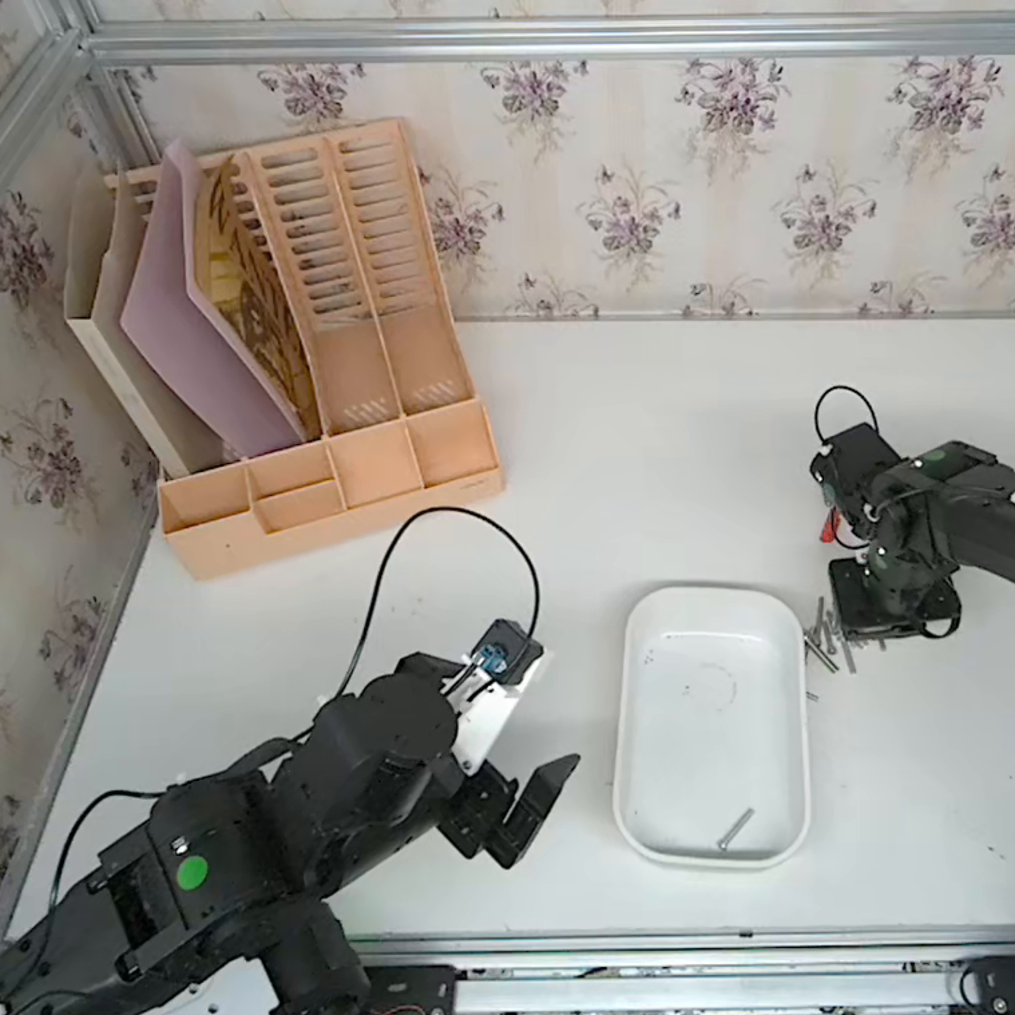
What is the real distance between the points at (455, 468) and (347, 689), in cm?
54.4
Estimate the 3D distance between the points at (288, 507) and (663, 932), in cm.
53.2
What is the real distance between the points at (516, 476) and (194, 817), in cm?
61.3
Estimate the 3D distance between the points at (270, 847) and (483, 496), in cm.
55.3
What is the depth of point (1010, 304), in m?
1.27
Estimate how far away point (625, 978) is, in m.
0.78
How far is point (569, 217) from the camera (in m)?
1.17
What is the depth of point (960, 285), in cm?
124.6
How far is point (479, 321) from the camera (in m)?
1.26
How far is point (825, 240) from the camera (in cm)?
119.9
